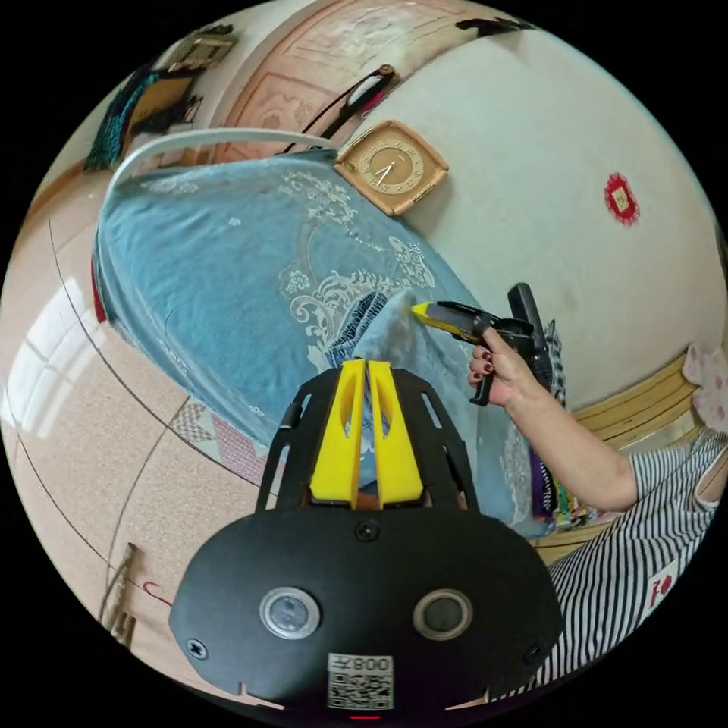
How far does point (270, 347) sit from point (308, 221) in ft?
1.43

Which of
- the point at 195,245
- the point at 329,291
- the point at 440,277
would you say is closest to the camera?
the point at 195,245

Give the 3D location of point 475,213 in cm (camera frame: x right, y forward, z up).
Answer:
(58.8, 86.6, 84.3)

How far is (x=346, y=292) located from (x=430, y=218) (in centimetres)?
90.9

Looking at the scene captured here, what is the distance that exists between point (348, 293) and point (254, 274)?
227 mm

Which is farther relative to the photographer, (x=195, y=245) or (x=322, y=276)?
(x=322, y=276)

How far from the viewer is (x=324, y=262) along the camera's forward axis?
0.49 metres

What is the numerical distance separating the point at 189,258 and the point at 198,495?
847 mm

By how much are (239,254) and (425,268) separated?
0.80 m

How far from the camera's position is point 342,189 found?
0.73m

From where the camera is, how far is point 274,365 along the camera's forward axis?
1.074 ft

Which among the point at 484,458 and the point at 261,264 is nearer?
the point at 261,264

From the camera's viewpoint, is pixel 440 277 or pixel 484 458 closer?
pixel 484 458

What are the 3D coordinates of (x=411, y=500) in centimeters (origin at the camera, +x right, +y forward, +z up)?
(1.5, 6.1, -4.2)

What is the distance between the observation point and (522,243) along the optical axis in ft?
2.85

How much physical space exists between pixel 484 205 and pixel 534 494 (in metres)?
1.56

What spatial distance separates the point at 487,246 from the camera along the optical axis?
970 millimetres

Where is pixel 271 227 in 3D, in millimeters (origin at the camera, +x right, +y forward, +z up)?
(-231, 420, 350)

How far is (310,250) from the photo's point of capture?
47.6 centimetres

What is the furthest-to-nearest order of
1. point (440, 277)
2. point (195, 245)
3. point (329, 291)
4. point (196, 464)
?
point (440, 277)
point (196, 464)
point (329, 291)
point (195, 245)

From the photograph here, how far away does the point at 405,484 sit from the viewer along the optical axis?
0.211ft

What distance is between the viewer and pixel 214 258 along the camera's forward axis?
12.12 inches

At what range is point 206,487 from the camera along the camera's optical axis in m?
0.64
